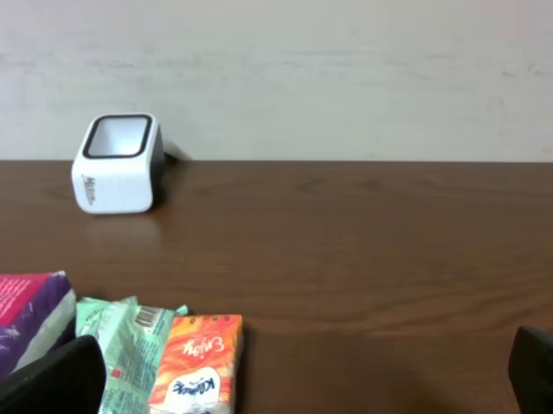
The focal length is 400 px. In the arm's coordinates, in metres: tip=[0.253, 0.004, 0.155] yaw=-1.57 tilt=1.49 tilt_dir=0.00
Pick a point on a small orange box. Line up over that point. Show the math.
Small orange box: pixel (191, 402)
Going straight down, the gripper lands: below the image
Offset right in the image ≈ -0.066 m
Offset up in the image ≈ 0.090 m
Image right, in the arm's axes = (cos(yaw), sin(yaw)) = (cos(-1.57), sin(-1.57)) = (0.001, -1.000)
Image up, in the arm's axes = (-sin(yaw), cos(yaw)) = (1.000, 0.001)
Move = offset right · image right + offset up · image up = -0.066 · (0.001, -1.000) + 0.090 · (1.000, 0.001) = (0.090, 0.066) m
Target = tip + move = (0.253, 0.004) + (0.090, 0.066) = (0.343, 0.070) m
Length of the move = √(0.090² + 0.066²) = 0.112 m
Lined up to begin with (within 0.02 m)? 0.112 ≥ 0.02, so no
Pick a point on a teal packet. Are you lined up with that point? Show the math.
Teal packet: pixel (127, 325)
Going straight down, the gripper lands: below the image
Offset right in the image ≈ -0.123 m
Offset up in the image ≈ 0.143 m
Image right, in the arm's axes = (cos(yaw), sin(yaw)) = (cos(-1.57), sin(-1.57)) = (0.001, -1.000)
Image up, in the arm's axes = (-sin(yaw), cos(yaw)) = (1.000, 0.001)
Move = offset right · image right + offset up · image up = -0.123 · (0.001, -1.000) + 0.143 · (1.000, 0.001) = (0.143, 0.123) m
Target = tip + move = (0.253, 0.004) + (0.143, 0.123) = (0.396, 0.127) m
Length of the move = √(0.143² + 0.123²) = 0.189 m
Lined up (within 0.02 m)? 0.189 ≥ 0.02, so no
